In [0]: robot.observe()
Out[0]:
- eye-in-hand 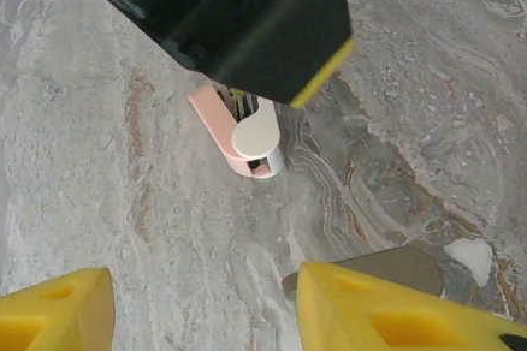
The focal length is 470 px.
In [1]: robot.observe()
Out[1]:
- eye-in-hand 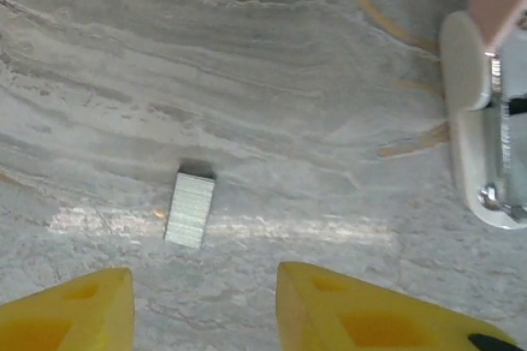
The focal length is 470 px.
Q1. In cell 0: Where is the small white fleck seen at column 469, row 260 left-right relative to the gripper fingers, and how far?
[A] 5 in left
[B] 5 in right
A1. B

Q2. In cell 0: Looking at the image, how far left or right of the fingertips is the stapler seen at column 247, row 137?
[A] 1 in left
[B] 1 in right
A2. B

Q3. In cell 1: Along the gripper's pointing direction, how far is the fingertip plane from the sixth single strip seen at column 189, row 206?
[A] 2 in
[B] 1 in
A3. A

